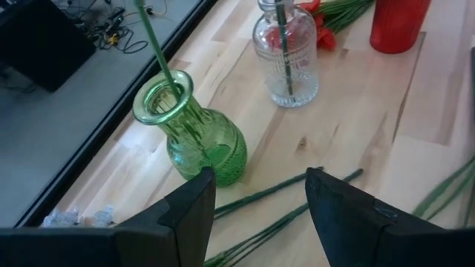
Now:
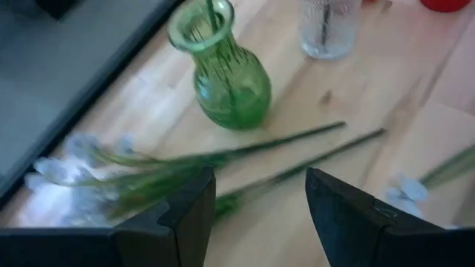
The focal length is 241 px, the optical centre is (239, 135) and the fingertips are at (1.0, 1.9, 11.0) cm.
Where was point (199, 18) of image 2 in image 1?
[162, 90]
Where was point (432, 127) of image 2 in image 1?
[408, 162]
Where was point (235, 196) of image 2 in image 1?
[222, 258]
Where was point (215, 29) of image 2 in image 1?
[178, 98]
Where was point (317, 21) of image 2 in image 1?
[280, 76]
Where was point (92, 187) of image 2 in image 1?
out of view
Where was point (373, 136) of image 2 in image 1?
[353, 177]
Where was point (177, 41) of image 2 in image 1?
[141, 117]
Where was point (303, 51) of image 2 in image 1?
[274, 102]
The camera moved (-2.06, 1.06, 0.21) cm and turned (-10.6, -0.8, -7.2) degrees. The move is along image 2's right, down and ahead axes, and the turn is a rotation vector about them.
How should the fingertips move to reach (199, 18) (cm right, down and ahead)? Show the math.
Match in image 1: (162, 90)
Lens distortion: small
With the camera's turn undone = (162, 90) rotated by (10.6, 0.8, 7.2) degrees = (171, 32)
Parallax in x = 171 − 199 = -28 px
Pixels from centre = 171 − 239 = -68 px
Depth = (focal length × move right − pixels from centre × move ahead) ÷ parallax = (241 × (-2.06) − (-68) × 0.21) ÷ (-28) = (-496.46 − (-14.28)) ÷ (-28) = -482.18 ÷ (-28) = 17.2 cm
Right of the camera ≈ -2.9 cm
Down from the camera ≈ -8.5 cm
From the fingertips = (right, down, depth) − fingertips = (-2.9, -8.5, 17.2) − (1.0, 1.9, 11.0) = (-3.9, -10.4, 6.2) cm
Would closing now pinch that exact spot? no
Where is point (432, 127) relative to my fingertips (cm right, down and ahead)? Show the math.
Match in image 1: (408, 162)
Lens distortion: small
With the camera's turn undone = (408, 162) rotated by (10.6, 0.8, 7.2) degrees = (409, 139)
Parallax in x = 409 − 432 = -23 px
Pixels from centre = 409 − 239 = 170 px
Depth = (focal length × move right − pixels from centre × move ahead) ÷ parallax = (241 × (-2.06) − 170 × 0.21) ÷ (-23) = (-496.46 − 35.7) ÷ (-23) = -532.16 ÷ (-23) = 23.1 cm
Right of the camera ≈ 18.7 cm
Down from the camera ≈ -0.8 cm
From the fingertips = (right, down, depth) − fingertips = (18.7, -0.8, 23.1) − (1.0, 1.9, 11.0) = (17.7, -2.7, 12.1) cm
Would closing now pinch that exact spot? no
